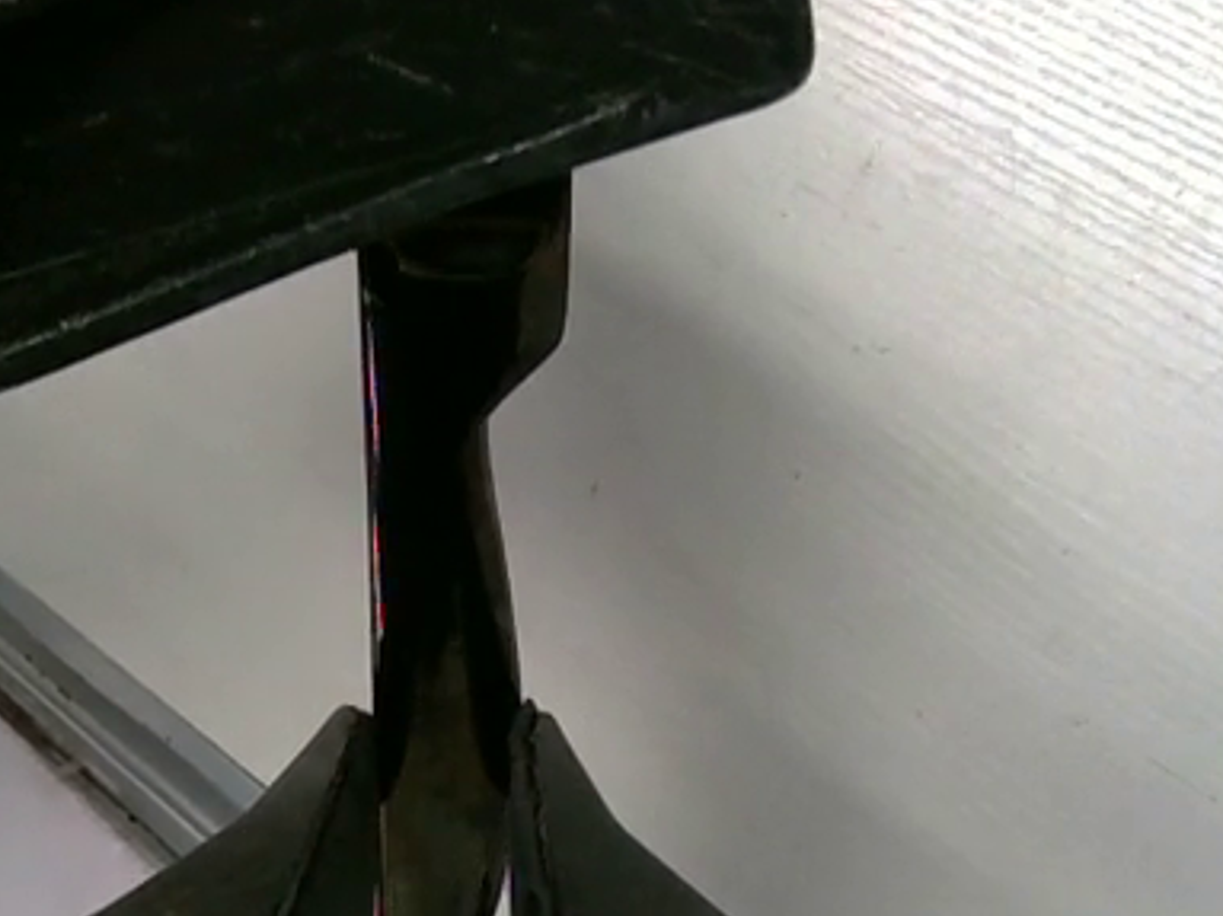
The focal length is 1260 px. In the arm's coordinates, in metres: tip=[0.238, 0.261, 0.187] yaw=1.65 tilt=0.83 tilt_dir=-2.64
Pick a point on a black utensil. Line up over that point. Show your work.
Black utensil: pixel (448, 611)
Going straight down, the gripper lands at: (449, 735)
Gap right in the picture: about 0.006 m
Gap up in the picture: about 0.017 m
Picture right, in the arm's axes = (cos(yaw), sin(yaw)) = (cos(1.65), sin(1.65)) = (-0.079, 0.997)
Picture up, in the arm's axes = (-sin(yaw), cos(yaw)) = (-0.997, -0.079)
Move = gap right * picture right + gap up * picture up = 0.006 * (-0.079, 0.997) + 0.017 * (-0.997, -0.079) = (-0.017, 0.005) m
Target = tip + move = (0.238, 0.261) + (-0.017, 0.005) = (0.221, 0.266) m
Distance to move = sqrt((-0.017)^2 + 0.005^2) = 0.018 m
Lined up before moving (within 0.02 m)? 0.018 < 0.02, so yes
